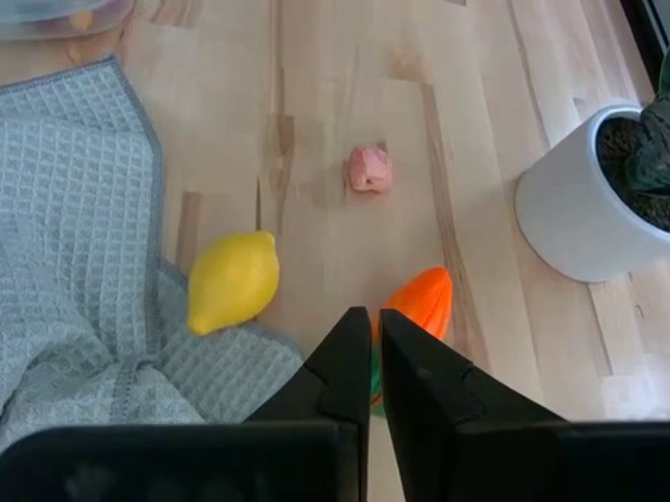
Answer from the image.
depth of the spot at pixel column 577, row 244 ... 28.5 centimetres
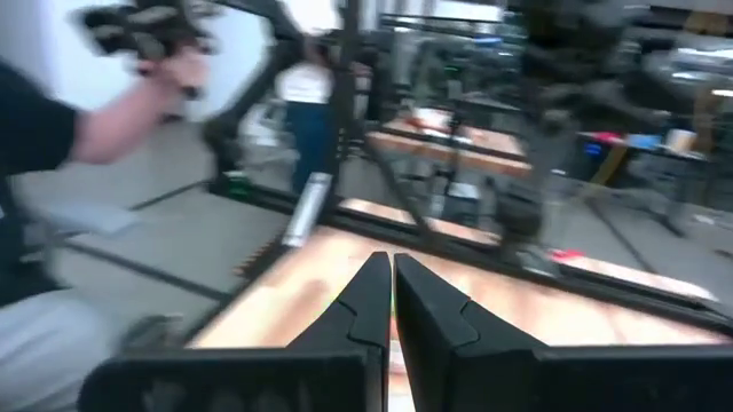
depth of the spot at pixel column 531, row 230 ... 65.9 centimetres
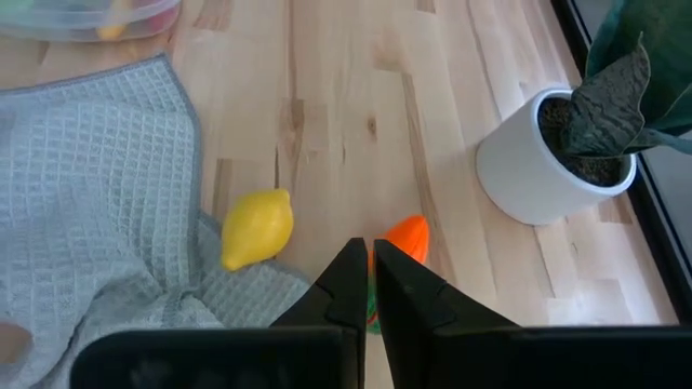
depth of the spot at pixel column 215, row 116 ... 27.9 centimetres
